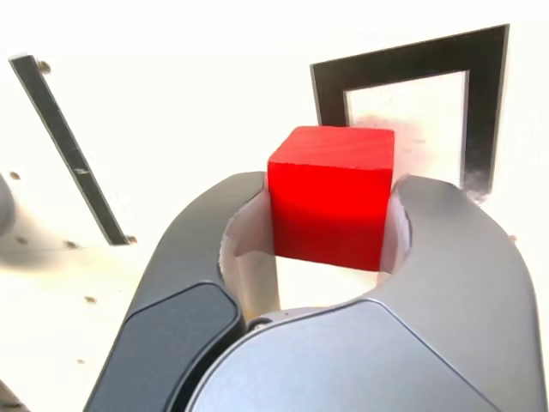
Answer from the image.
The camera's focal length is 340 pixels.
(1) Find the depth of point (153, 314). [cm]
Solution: 6.9 cm, roughly.
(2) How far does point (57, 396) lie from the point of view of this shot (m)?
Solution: Point (57, 396) sits about 0.447 m away.
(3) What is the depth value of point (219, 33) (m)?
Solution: 0.184 m from the camera.
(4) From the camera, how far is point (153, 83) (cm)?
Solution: It's 20.5 cm away.
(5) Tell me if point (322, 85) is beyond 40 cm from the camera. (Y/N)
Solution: N.
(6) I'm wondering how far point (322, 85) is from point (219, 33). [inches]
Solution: Looks like 2.5 in.
